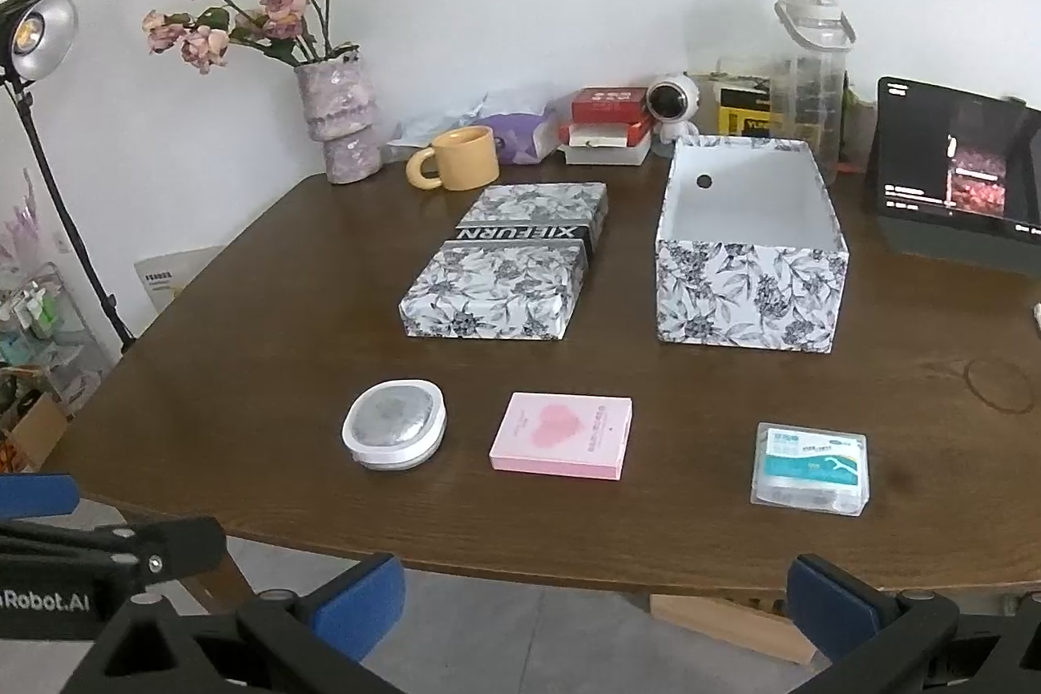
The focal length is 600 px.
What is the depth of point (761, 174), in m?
0.632
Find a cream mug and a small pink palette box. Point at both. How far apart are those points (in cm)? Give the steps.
Cream mug: at (465, 155), depth ≈ 76.7 cm
Small pink palette box: at (549, 433), depth ≈ 41.8 cm
Difference in the image plane ≈ 40.9 cm
Depth difference = 76.7 − 41.8 = 34.9 cm
Distance = √(difference in the image plane² + depth difference²) = √(40.9² + 34.9²) = 53.8 cm
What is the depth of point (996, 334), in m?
0.487
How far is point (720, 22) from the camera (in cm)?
73.3
